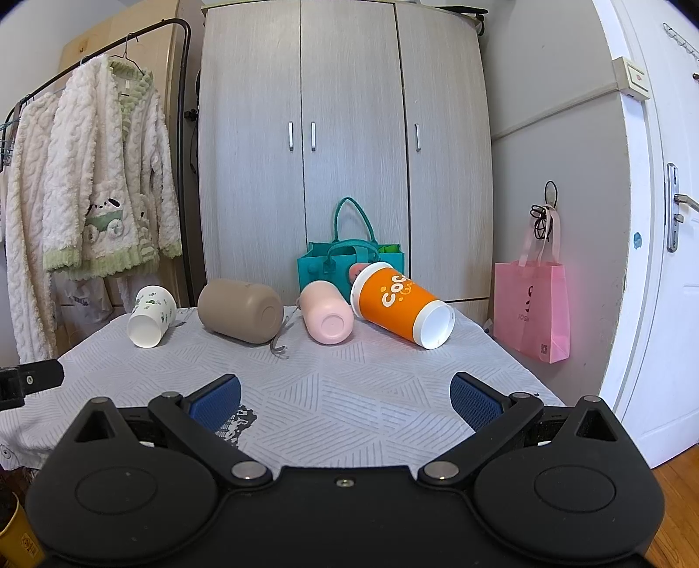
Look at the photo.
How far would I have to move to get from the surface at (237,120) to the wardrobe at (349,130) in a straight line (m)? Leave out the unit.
0.370
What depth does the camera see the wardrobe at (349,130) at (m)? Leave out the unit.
0.959
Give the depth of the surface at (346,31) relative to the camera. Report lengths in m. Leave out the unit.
0.848
